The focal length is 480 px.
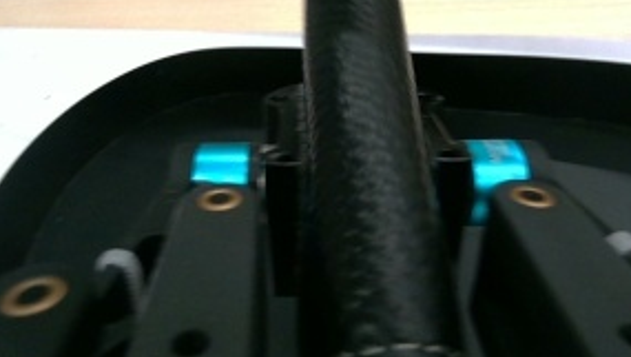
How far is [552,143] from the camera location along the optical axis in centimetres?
18.1

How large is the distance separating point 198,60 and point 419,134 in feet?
0.52

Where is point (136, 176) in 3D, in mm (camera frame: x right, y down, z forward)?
(-85, -1, 227)

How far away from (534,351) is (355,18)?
0.07 m

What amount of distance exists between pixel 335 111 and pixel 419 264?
3.3cm

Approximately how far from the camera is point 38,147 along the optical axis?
0.21 meters

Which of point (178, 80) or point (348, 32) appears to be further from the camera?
point (178, 80)

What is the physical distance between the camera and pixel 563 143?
179 mm

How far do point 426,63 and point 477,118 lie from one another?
31 millimetres

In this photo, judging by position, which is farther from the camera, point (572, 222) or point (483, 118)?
point (483, 118)

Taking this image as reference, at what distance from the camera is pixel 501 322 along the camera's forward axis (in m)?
0.07

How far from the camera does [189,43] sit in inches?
11.27

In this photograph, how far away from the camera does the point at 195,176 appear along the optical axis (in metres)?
0.09

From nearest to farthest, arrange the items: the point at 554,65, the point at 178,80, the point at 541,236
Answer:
the point at 541,236
the point at 554,65
the point at 178,80

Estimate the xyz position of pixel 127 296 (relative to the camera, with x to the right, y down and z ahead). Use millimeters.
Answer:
(-28, 17, 71)

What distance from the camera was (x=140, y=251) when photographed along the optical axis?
0.253 ft

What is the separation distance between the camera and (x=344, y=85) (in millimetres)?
93

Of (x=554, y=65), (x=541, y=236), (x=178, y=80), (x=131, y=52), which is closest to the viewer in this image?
(x=541, y=236)

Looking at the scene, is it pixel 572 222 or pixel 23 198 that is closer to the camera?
pixel 572 222

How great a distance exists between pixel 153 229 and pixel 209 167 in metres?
0.02

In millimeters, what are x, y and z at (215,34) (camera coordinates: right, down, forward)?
(-60, -87, 285)

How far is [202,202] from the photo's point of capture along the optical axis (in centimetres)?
7.5

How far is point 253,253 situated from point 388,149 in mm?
33
